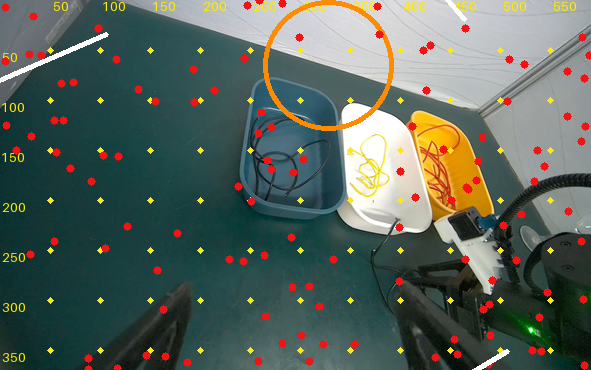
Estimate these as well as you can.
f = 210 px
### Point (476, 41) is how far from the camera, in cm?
Approximately 55.3 cm.

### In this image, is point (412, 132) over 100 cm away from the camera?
Nope.

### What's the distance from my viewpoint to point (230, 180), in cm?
Approximately 34.3 cm.

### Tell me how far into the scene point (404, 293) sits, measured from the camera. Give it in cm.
Approximately 8.9 cm.

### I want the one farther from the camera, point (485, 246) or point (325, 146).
Point (325, 146).

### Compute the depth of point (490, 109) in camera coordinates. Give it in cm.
Approximately 73.2 cm.

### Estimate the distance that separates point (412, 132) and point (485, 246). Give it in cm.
Approximately 26.5 cm.

